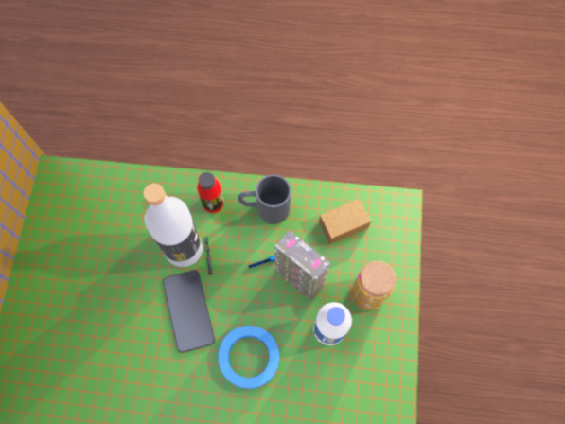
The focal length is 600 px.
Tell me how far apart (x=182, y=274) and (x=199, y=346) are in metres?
0.142

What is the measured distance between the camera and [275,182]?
115.3 centimetres

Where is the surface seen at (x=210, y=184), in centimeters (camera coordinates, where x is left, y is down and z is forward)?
(13.2, -5.1, 109.5)

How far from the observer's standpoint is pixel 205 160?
1905mm

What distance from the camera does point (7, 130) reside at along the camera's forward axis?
1094 mm

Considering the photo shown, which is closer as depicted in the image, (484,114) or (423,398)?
(423,398)

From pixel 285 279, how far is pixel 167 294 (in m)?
0.227

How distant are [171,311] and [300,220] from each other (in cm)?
30.8

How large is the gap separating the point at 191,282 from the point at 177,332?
9.8cm

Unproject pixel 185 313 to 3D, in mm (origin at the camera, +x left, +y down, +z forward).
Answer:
(184, 193, 1128)

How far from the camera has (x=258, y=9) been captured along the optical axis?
82.65 inches

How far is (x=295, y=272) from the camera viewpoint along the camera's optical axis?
1.041 meters

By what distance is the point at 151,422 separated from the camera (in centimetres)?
107.0

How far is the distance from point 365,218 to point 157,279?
419 mm

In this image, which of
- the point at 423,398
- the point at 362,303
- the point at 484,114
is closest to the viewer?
the point at 362,303

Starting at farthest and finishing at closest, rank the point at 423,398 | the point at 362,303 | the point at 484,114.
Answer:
the point at 484,114 → the point at 423,398 → the point at 362,303

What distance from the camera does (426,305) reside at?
1754 millimetres

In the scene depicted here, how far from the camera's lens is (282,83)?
6.560ft

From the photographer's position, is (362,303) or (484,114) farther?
(484,114)

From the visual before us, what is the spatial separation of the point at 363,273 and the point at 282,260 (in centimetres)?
14.0

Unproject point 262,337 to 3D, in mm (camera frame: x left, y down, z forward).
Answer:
(36, 230, 1099)

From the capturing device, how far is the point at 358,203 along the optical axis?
1.167 meters
